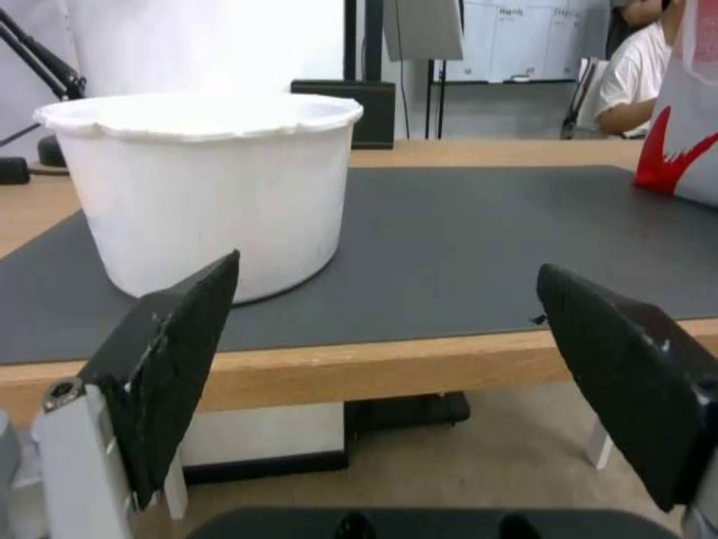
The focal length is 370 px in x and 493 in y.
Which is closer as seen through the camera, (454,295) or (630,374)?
(630,374)

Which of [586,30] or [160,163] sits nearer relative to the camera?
[160,163]

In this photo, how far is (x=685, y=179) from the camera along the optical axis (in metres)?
0.46

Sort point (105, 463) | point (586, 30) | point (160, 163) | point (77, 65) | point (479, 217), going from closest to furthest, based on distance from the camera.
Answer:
point (105, 463) → point (160, 163) → point (479, 217) → point (77, 65) → point (586, 30)

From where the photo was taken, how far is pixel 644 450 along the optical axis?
0.261 feet

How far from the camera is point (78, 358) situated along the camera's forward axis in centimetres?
21.2

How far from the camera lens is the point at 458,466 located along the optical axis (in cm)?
114.2

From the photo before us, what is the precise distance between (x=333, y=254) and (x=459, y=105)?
2.90 metres

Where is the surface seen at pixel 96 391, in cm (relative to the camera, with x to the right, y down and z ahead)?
(-5.3, 1.8, 7.3)

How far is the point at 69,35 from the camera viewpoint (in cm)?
67.8

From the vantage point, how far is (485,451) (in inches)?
46.65

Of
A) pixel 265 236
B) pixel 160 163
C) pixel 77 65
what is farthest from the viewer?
pixel 77 65

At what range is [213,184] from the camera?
8.40 inches

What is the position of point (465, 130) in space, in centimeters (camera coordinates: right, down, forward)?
(88.7, -87.3, 299.3)

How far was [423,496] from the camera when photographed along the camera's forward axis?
1.06m

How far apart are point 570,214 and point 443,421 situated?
92.3 centimetres

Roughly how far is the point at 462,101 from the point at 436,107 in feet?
0.84

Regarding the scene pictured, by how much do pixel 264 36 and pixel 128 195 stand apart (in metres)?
0.64

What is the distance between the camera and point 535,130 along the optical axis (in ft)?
10.10

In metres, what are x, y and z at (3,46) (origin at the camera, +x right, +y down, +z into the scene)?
(-0.650, -0.308, 0.657)

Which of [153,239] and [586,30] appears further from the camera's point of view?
[586,30]

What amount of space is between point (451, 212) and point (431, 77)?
2462 millimetres

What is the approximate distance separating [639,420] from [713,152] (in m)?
0.51
